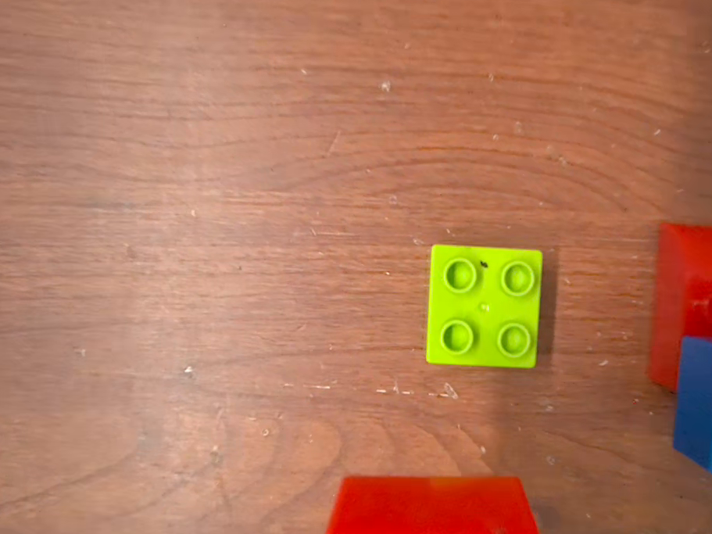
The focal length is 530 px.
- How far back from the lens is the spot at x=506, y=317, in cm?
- around 14.6 centimeters
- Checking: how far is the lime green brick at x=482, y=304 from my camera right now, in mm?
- around 147 millimeters
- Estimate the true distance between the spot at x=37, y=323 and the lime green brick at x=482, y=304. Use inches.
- around 5.4 inches
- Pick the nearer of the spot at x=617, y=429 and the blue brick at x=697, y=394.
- the blue brick at x=697, y=394
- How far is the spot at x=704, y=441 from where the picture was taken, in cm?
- around 12.2 centimeters
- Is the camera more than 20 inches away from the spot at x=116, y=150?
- no
